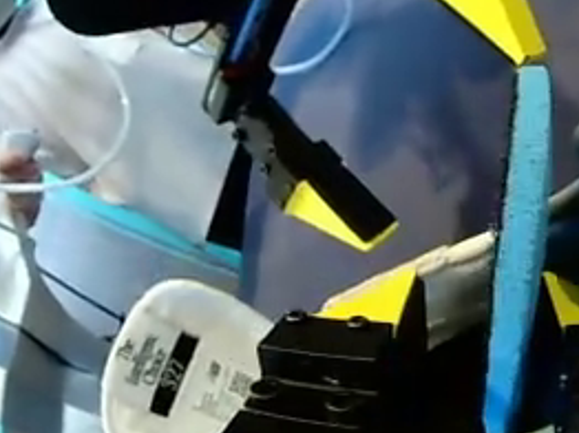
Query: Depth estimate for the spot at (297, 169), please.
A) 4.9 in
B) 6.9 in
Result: B
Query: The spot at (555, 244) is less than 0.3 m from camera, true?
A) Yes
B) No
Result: A
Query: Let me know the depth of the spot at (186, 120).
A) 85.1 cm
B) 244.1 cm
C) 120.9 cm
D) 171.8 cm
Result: A
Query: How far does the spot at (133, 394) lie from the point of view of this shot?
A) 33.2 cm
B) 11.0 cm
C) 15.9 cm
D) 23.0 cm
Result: C
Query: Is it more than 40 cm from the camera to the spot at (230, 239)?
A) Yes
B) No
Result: A
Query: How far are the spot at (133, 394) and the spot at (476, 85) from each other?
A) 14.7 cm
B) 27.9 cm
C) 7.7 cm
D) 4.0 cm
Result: B
